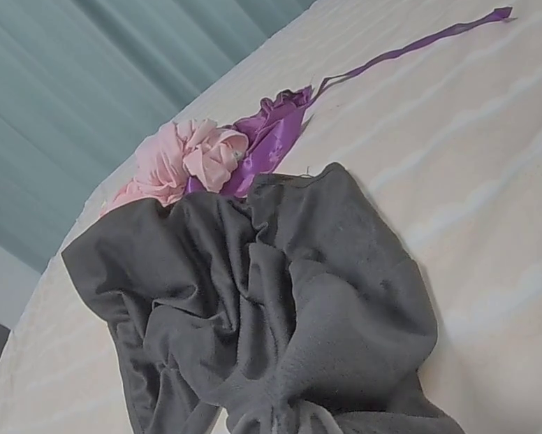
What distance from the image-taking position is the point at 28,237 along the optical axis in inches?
82.52

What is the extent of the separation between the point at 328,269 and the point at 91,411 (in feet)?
1.092

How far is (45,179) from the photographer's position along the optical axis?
1.837 m

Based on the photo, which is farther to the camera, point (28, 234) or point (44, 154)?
point (28, 234)

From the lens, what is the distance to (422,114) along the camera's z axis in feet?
1.034

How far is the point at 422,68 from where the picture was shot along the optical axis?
0.368 meters

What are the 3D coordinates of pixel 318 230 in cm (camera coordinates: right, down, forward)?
(3.6, 1.0, 27.3)

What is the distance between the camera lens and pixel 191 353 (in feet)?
0.839

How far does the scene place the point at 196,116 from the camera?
1.005 m

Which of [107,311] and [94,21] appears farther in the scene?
[94,21]

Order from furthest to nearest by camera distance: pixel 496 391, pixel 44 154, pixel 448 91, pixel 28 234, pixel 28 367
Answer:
1. pixel 28 234
2. pixel 44 154
3. pixel 28 367
4. pixel 448 91
5. pixel 496 391

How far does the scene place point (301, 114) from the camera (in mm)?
465

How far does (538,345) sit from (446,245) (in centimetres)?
8.6

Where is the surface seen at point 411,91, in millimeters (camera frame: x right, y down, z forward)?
(146, -131, 351)

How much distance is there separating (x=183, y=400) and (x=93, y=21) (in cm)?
158.0

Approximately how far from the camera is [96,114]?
1.608 metres

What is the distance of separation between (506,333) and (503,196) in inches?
3.61

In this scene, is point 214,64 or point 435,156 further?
point 214,64

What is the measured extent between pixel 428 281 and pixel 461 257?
25 millimetres

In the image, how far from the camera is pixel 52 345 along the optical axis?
58.5 cm

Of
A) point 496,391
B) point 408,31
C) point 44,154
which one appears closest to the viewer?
point 496,391

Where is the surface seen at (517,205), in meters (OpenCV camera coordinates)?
(0.149, -0.007, 0.194)

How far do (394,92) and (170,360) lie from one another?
347 mm
